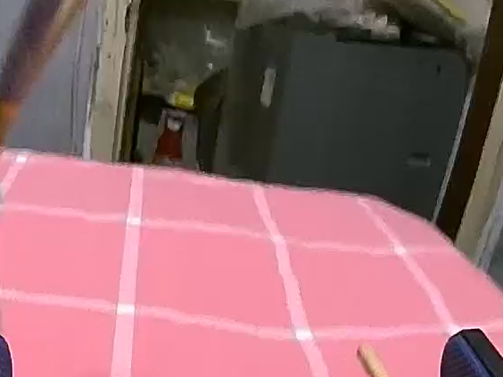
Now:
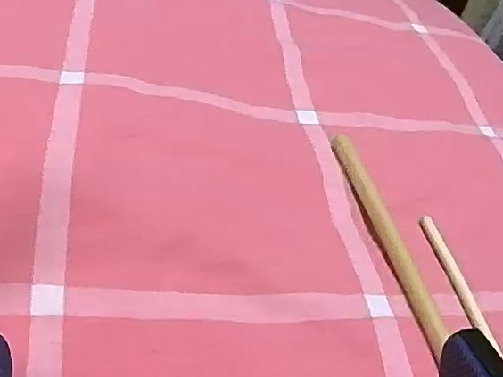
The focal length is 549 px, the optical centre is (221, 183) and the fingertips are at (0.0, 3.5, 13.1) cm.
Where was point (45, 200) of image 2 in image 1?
out of view
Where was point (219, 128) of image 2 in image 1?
[235, 346]
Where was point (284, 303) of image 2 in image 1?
out of view
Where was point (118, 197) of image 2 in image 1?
out of view
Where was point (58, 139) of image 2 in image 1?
[119, 354]
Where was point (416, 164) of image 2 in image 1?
[388, 362]
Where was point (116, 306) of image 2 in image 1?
out of view
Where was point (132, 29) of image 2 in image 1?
[169, 270]
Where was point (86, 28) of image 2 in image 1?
[133, 269]
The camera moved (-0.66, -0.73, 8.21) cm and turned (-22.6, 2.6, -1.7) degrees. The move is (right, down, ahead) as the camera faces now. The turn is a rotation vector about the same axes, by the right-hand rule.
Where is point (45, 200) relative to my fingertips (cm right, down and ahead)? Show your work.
Match in image 1: out of view, so can't triangulate
Depth ≈ 17.4 cm
Right of the camera ≈ -5.8 cm
Down from the camera ≈ 0.5 cm
From the fingertips = (right, down, depth) − fingertips = (-5.8, 0.5, 17.4) − (0.0, 3.5, 13.1) = (-5.8, -3.0, 4.3) cm
Would closing now pinch that exact spot? no
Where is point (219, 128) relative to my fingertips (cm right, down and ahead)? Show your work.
Match in image 1: (235, 346)
Lens distortion: small
Corrected for the turn = (235, 346) rotated by (22.6, -2.6, 1.7) degrees = (208, 125)
Shift in x = 208 − 219 = -11 px
Pixels from centre = 208 − 221 = -13 px
Depth = (focal length × move right − pixels from centre × move ahead) / shift = (549 × (-0.66) − (-13) × 8.21) / (-11) = (-362.34 − (-106.73)) / (-11) = -255.61 / (-11) = 23.2 cm
Right of the camera = (x − centre x) × depth / focal length = (219 − 221) × 23.2 / 549 = -0.1 cm
Down from the camera = (y − centre y) × depth / focal length = (128 − 183) × 23.2 / 549 = -2.3 cm
From the fingertips = (right, down, depth) − fingertips = (-0.1, -2.3, 23.2) − (0.0, 3.5, 13.1) = (-0.1, -5.8, 10.1) cm
Would closing now pinch that exact spot? no
